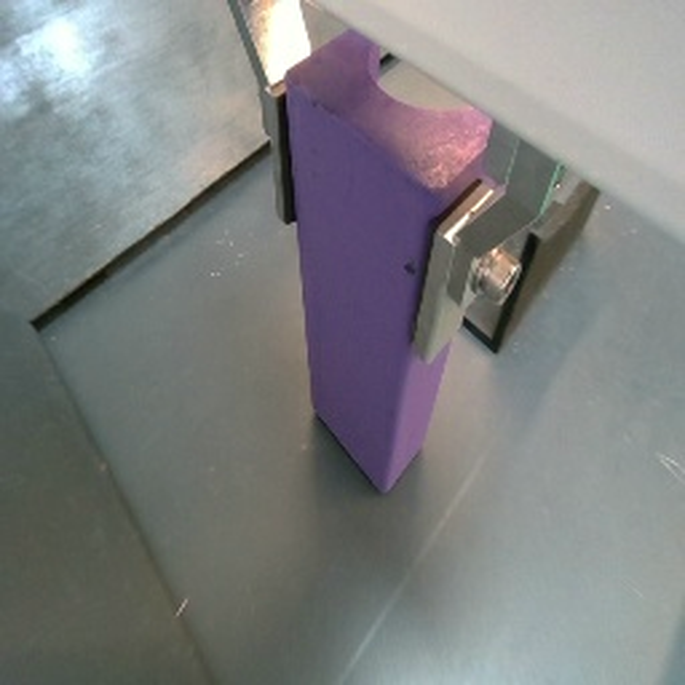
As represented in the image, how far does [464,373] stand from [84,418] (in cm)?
23.3

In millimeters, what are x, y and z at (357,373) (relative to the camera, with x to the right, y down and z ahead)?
(10, 9, 188)

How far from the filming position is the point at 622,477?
9.02 inches

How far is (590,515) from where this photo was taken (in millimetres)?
220

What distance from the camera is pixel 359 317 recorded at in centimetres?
16.3

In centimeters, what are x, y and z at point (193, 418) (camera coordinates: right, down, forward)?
(-8.4, 3.3, 25.1)

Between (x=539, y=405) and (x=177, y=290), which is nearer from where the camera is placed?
(x=539, y=405)

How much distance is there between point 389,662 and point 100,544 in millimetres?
142

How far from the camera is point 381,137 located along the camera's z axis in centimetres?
11.7

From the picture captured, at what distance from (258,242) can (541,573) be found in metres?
0.24

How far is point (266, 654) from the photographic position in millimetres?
195

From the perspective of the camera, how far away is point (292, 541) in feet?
0.71

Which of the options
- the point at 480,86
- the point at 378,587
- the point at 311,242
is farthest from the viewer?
the point at 378,587

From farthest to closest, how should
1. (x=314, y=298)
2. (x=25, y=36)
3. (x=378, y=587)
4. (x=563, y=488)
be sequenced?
(x=25, y=36)
(x=563, y=488)
(x=378, y=587)
(x=314, y=298)

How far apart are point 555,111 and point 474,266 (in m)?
0.05

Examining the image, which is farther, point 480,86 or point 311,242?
point 311,242

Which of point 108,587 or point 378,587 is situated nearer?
point 108,587

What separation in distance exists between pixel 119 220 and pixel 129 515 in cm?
16.1

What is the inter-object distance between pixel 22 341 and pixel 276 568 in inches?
7.50

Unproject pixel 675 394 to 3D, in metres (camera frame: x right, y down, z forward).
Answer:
(0.206, 0.022, 0.251)

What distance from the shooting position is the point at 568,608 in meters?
0.20

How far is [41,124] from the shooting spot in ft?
0.91

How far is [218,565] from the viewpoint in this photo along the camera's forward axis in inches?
8.38
